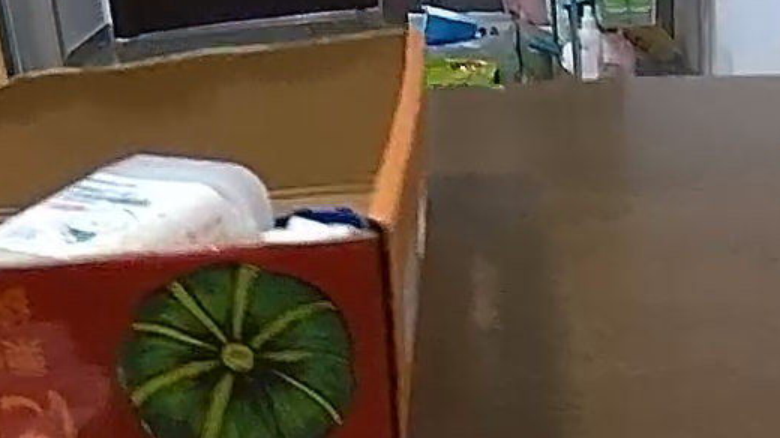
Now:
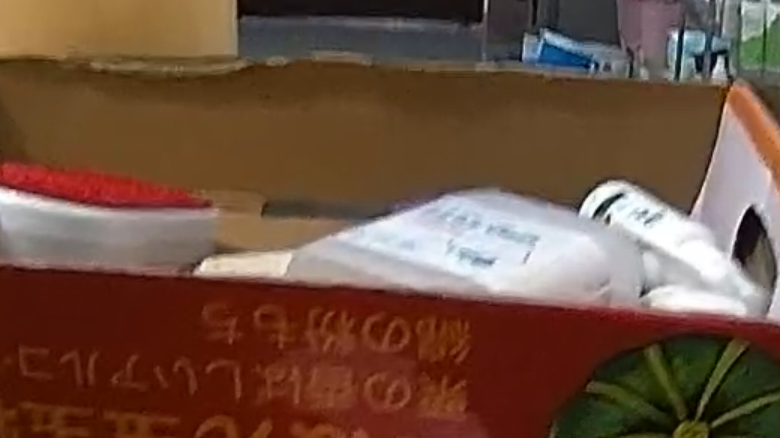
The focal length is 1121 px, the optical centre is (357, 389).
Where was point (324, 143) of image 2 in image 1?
[56, 151]
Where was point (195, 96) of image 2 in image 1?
out of view
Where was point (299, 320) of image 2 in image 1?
out of view
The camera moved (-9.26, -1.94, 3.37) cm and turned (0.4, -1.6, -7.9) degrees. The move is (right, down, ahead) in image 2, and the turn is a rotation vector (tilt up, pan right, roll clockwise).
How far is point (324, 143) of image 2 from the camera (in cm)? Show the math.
Same point in image 1: (56, 151)
Lens distortion: too large to triangulate
Estimated depth ≈ 45.1 cm
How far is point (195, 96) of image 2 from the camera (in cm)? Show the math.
Same point in image 1: out of view, so can't triangulate
Estimated depth ≈ 45.0 cm
